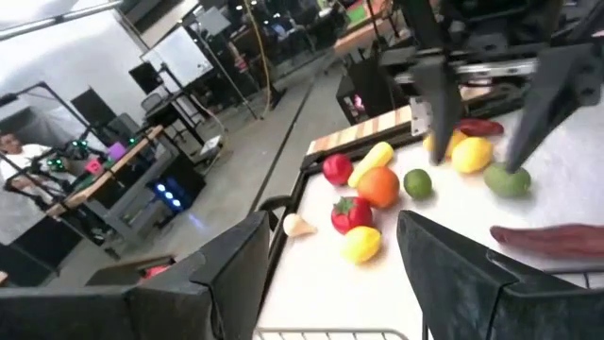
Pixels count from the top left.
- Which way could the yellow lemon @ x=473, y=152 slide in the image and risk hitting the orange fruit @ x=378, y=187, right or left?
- left
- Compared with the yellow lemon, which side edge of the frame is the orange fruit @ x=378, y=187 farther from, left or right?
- right
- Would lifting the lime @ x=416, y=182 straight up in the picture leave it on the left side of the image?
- no
